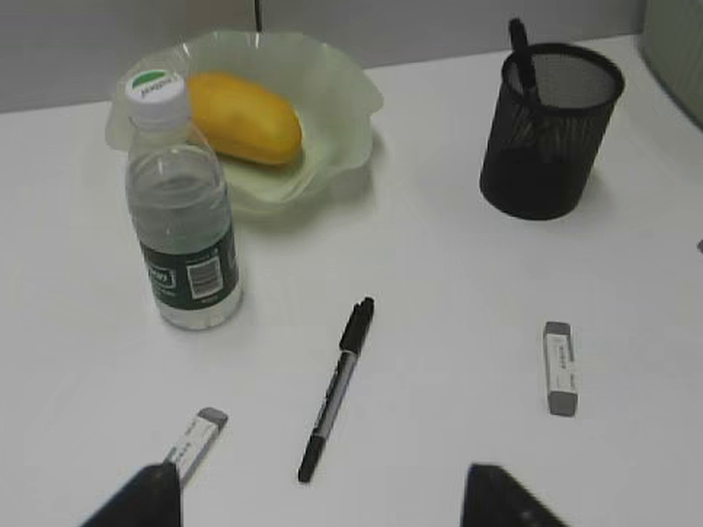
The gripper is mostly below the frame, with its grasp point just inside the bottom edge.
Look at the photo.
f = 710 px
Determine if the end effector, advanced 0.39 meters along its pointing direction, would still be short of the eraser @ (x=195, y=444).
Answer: No
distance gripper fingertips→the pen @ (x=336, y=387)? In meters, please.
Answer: 0.321 meters
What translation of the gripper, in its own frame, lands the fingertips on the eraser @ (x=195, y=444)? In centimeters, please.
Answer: 6.6 centimeters left, 14.2 centimeters down and 26.1 centimeters forward
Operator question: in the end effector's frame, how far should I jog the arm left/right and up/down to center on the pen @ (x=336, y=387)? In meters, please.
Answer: 0.017 meters right and 0.123 meters down
